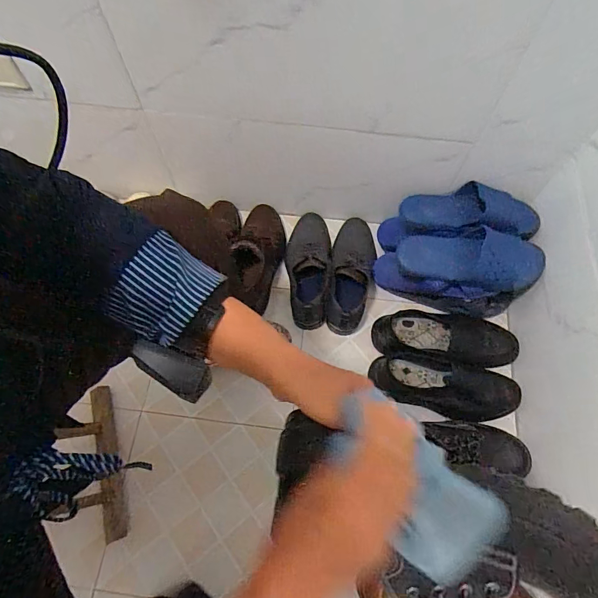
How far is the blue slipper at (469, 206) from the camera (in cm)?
79.9
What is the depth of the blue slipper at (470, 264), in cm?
74.7
